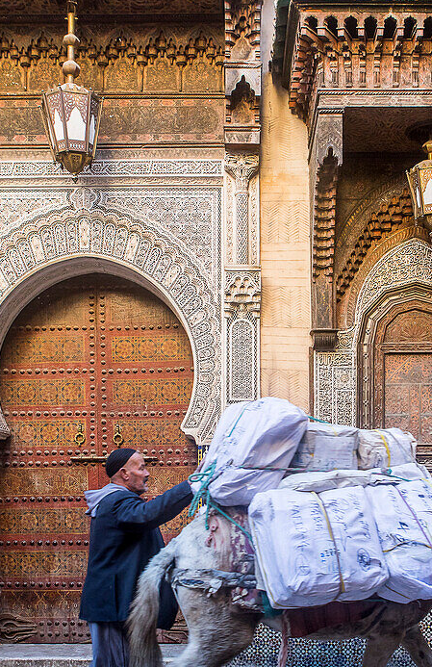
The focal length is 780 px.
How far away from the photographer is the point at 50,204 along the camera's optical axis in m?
5.85

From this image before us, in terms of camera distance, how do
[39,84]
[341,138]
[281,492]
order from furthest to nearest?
[39,84] > [341,138] > [281,492]

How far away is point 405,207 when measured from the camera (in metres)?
5.78

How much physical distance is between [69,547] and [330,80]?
3892 millimetres

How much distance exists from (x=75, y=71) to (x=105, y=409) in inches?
97.5

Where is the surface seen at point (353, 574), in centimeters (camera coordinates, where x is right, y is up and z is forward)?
(55, -96, 310)

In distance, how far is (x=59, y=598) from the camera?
5.99 meters

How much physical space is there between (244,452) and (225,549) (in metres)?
0.43

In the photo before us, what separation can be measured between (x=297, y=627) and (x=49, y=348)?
11.3ft

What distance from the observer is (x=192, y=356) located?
5870 millimetres

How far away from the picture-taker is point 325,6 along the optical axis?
4.95 m

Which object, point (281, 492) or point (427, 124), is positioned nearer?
point (281, 492)

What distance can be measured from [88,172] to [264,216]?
1338mm

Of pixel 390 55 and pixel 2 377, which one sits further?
pixel 2 377

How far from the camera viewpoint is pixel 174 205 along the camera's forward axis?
581cm

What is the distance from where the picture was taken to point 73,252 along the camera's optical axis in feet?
19.0

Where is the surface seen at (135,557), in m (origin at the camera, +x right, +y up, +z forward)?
(-0.41, -1.15, 4.05)

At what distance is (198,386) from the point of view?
566 centimetres

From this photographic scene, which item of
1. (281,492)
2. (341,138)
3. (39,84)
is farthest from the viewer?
(39,84)

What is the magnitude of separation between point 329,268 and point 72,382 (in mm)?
2176

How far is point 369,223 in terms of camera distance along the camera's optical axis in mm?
5793

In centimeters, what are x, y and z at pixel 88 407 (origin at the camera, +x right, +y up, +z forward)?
(-99, -57, 611)
